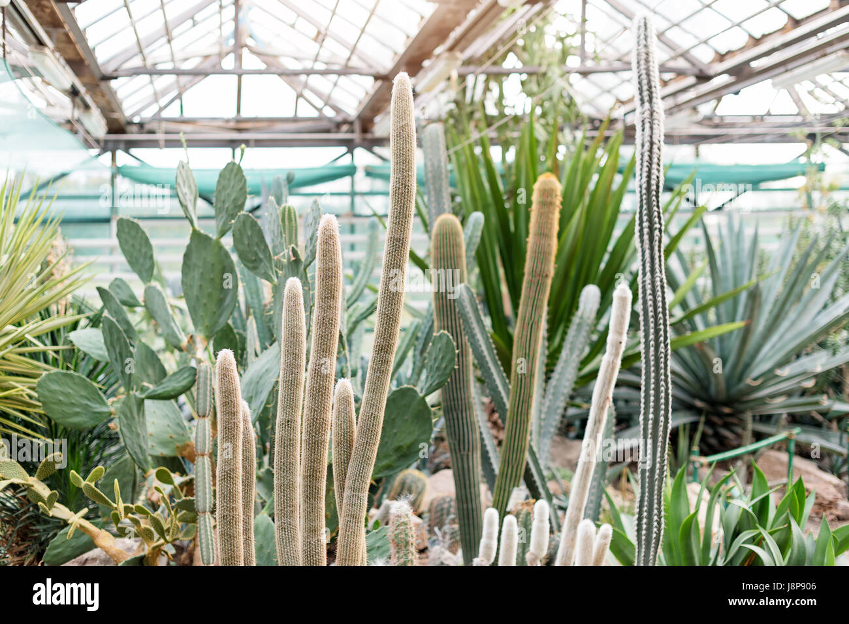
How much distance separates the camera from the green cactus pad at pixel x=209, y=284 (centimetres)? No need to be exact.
around 185 centimetres
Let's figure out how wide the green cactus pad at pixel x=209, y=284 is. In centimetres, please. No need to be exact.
around 16 centimetres
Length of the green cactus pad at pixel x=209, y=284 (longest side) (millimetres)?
around 290 millimetres
